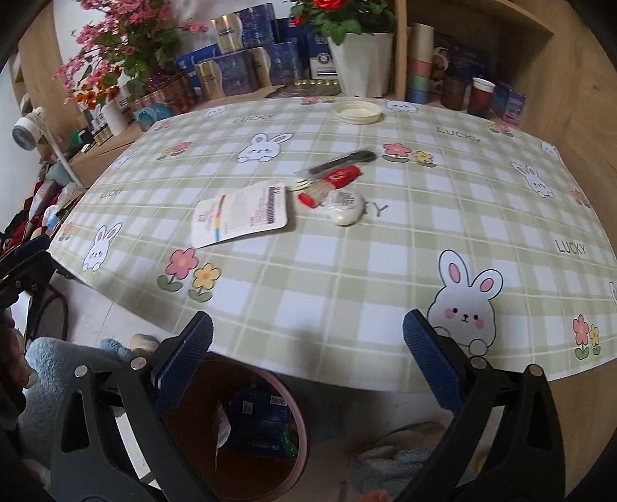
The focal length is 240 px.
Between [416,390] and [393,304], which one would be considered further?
[393,304]

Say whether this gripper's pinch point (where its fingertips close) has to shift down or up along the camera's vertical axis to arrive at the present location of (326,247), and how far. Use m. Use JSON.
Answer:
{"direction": "up", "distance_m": 0.036}

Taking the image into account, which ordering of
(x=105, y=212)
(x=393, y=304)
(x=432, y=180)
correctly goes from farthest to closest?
1. (x=105, y=212)
2. (x=432, y=180)
3. (x=393, y=304)

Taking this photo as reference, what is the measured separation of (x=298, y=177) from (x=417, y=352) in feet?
0.805

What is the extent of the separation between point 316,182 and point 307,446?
33.1 cm

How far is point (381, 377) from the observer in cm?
14.6

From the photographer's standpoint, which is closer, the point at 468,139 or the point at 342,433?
the point at 468,139

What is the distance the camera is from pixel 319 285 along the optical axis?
7.78 inches

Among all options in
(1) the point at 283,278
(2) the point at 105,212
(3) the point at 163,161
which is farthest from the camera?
(3) the point at 163,161

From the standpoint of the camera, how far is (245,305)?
19.3 centimetres

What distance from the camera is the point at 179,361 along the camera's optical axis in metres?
0.072

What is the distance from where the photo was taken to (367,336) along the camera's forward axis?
16.7 cm

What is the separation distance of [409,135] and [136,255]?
0.443 meters

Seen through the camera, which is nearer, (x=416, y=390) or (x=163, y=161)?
(x=416, y=390)

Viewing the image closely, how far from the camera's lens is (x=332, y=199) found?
0.239 m

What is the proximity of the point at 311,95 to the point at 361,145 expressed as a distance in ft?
1.260

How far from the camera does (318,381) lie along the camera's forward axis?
0.150 metres

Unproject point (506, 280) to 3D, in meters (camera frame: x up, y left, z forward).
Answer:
(-0.032, -0.194, 0.172)

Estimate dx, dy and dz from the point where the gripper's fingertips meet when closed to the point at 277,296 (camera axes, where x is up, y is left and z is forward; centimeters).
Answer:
(-0.4, 2.7, 6.6)

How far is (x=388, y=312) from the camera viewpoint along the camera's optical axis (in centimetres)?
17.6

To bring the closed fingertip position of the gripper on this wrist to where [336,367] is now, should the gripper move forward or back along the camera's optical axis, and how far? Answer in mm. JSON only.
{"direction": "forward", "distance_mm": 26}

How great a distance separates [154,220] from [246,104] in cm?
40.9

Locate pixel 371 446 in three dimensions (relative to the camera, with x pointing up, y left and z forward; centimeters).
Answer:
(-50.8, -16.1, 43.2)

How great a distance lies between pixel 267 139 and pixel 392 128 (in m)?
0.215

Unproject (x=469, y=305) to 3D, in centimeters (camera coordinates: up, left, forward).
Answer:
(-5.0, -13.8, 16.7)

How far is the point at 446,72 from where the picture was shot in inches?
19.76

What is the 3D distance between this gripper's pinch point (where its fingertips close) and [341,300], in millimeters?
63
